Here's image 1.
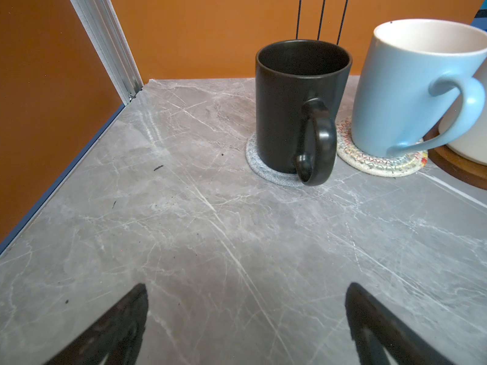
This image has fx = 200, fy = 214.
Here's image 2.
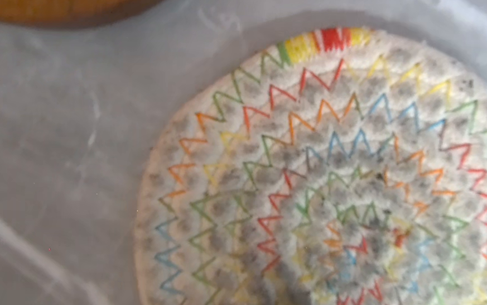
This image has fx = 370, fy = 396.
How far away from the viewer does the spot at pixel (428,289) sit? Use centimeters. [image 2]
9.5
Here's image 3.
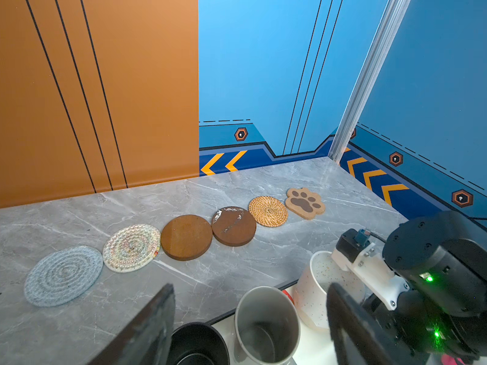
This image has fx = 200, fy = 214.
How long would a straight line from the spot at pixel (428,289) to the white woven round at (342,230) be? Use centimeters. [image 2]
2.7
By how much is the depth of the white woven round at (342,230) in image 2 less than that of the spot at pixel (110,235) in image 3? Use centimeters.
35.4
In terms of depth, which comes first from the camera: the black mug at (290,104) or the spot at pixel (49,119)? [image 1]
black mug at (290,104)
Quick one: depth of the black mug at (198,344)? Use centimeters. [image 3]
28.6
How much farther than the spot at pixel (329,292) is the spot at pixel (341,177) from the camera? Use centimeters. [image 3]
65.0
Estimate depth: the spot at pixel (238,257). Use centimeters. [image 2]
9.8
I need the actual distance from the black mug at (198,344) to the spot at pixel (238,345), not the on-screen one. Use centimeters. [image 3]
6.9
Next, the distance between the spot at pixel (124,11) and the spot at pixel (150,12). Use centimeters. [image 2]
0.7
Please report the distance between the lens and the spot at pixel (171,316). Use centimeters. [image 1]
15.2
